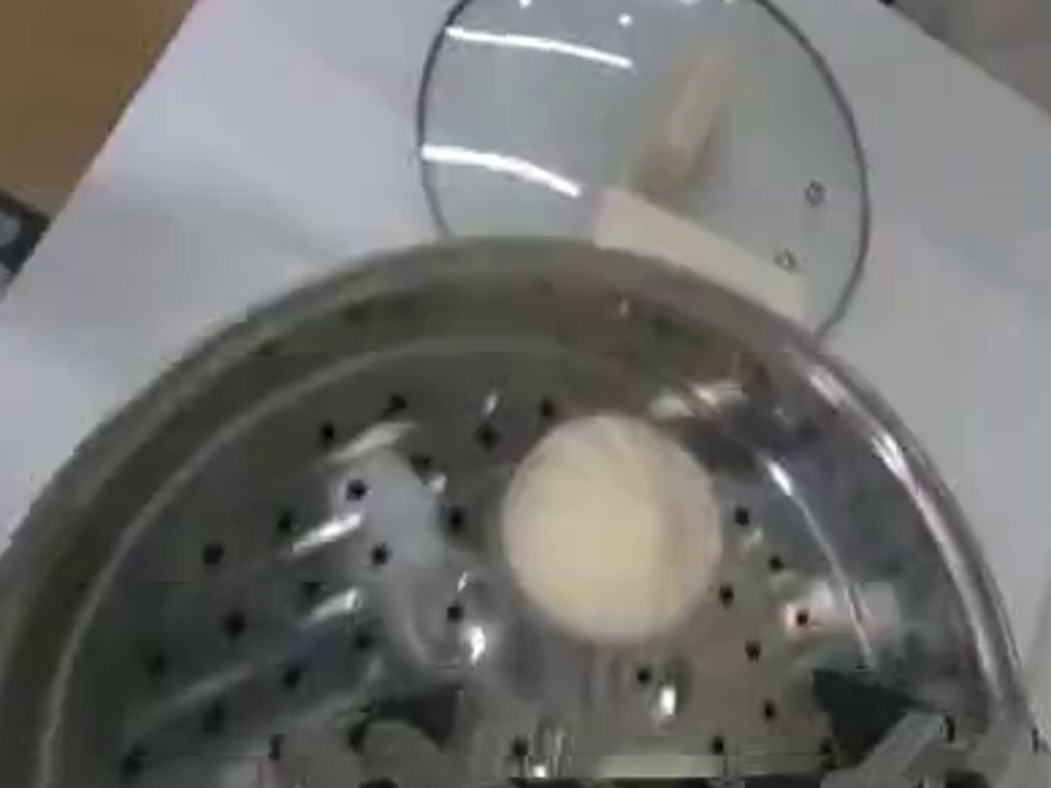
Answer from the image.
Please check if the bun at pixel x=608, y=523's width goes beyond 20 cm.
No
